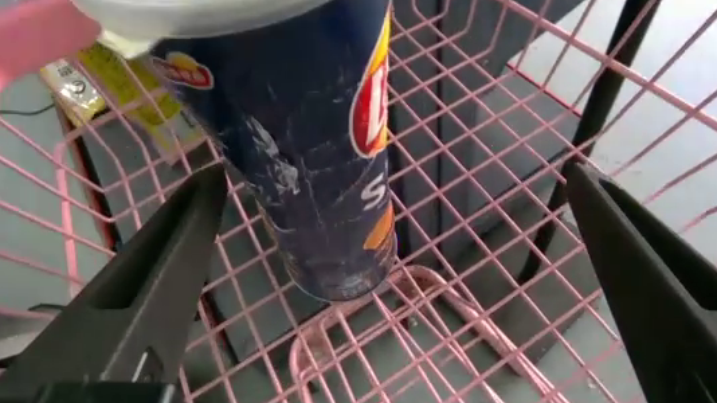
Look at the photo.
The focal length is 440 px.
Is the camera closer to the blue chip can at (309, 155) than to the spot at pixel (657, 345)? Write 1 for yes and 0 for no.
0
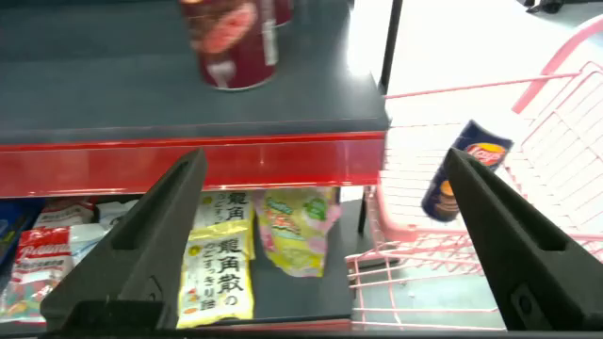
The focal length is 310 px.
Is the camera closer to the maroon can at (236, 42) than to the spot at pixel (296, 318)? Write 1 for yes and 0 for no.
1
